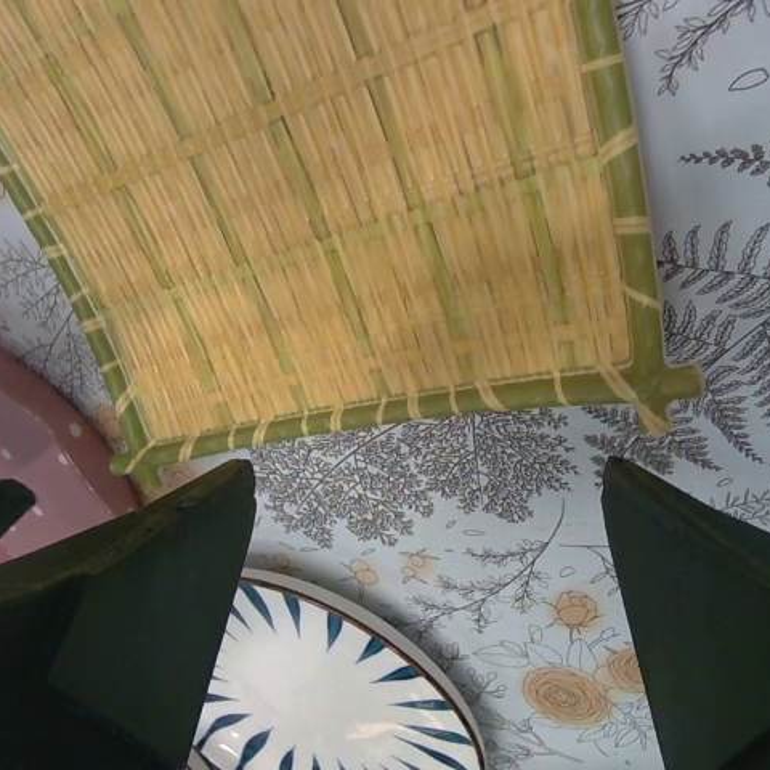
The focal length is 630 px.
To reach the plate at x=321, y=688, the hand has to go left.
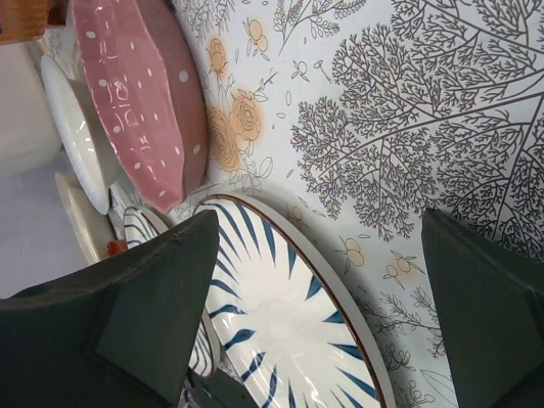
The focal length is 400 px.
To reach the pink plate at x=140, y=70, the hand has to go left.
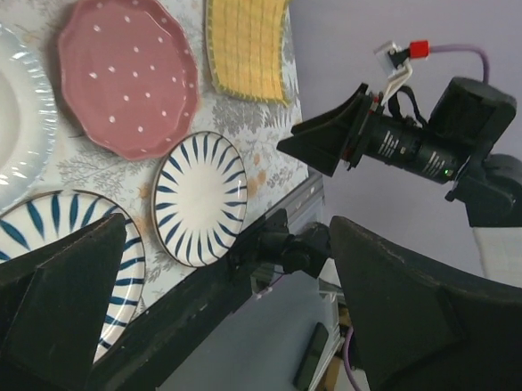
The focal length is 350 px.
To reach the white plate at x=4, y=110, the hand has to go left.
